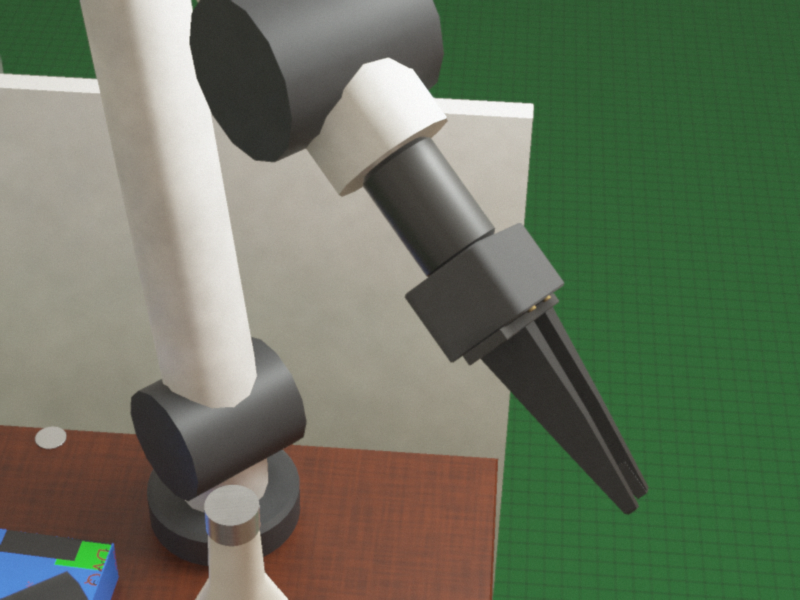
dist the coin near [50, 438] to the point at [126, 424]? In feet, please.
0.8ft.
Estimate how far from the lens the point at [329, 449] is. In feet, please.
4.4ft.
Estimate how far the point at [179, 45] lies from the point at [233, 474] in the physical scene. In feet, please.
1.1ft.
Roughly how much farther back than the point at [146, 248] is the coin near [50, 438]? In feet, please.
0.8ft.
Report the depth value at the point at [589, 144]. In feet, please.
10.1ft.
